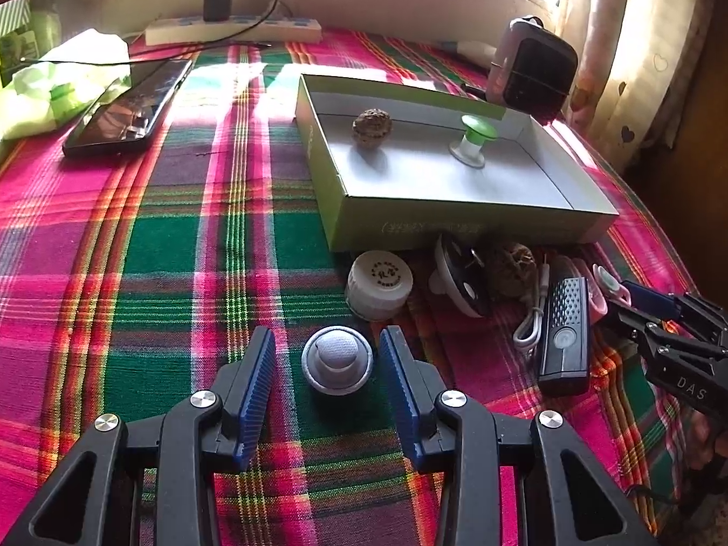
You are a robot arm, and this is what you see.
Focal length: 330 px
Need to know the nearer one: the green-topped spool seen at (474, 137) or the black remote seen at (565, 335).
black remote
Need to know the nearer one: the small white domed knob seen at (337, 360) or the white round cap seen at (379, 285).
small white domed knob
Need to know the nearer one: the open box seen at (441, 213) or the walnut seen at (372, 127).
open box
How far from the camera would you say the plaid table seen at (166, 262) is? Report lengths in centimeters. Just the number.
14.5
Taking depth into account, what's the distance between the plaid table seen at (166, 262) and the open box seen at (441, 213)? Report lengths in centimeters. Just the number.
13.2
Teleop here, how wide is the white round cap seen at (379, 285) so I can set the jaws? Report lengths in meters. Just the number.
0.026
